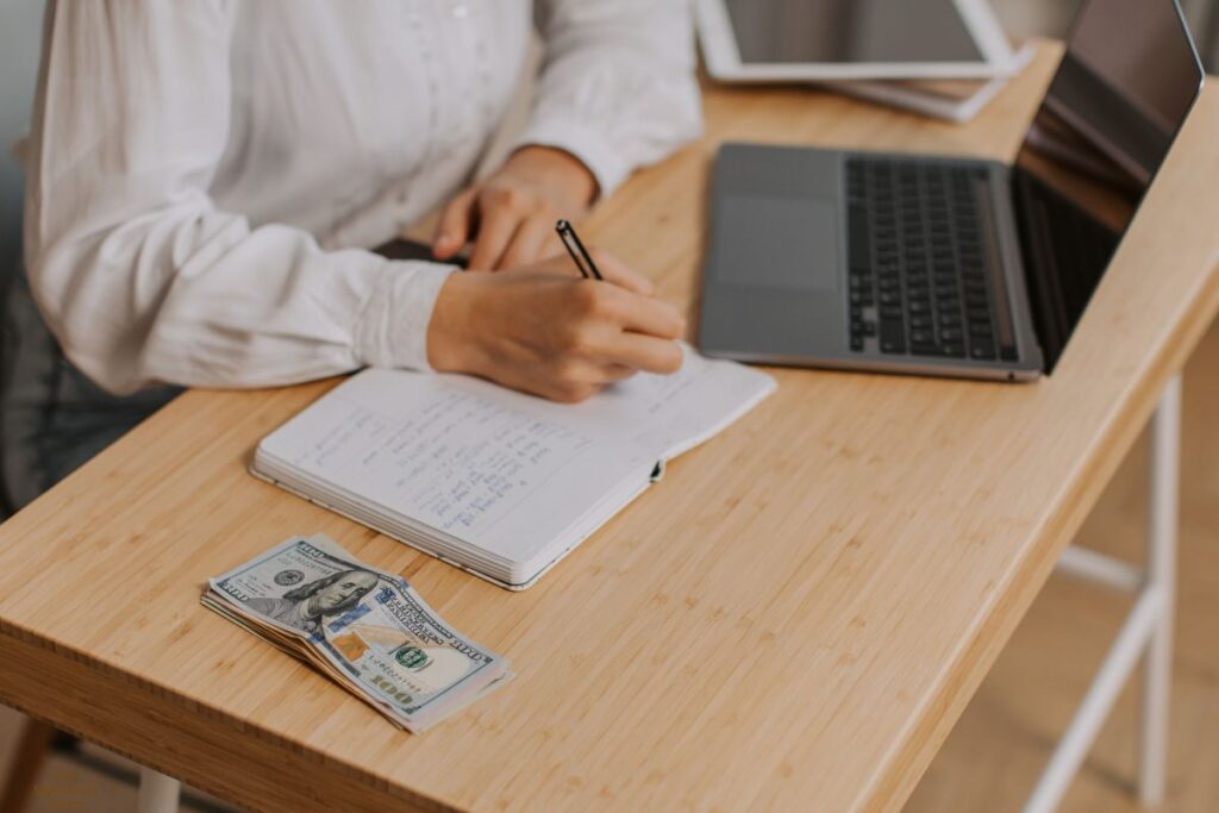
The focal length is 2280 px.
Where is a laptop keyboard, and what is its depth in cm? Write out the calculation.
Position in the image: (921, 262)
Endpoints: (891, 160), (951, 357)
Apparent span = sqrt((951 - 891)^2 + (357 - 160)^2) = 206 px
Physical span ≈ 13.1 cm
Depth = focal length * physical span / apparent span = 2280 * 13.1 / 206 = 145.0 cm
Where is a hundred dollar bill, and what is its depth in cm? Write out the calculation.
Position in the image: (358, 630)
Endpoints: (235, 569), (486, 692)
Apparent span = sqrt((486 - 235)^2 + (692 - 569)^2) = 280 px
Physical span ≈ 14.2 cm
Depth = focal length * physical span / apparent span = 2280 * 14.2 / 280 = 115.6 cm
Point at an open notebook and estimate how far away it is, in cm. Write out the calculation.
Position in the image: (497, 457)
Endpoints: (258, 475), (770, 392)
Apparent span = sqrt((770 - 258)^2 + (475 - 392)^2) = 519 px
Physical span ≈ 28.9 cm
Depth = focal length * physical span / apparent span = 2280 * 28.9 / 519 = 127.0 cm
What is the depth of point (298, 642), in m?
1.148
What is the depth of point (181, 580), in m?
1.196
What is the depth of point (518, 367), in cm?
131.7
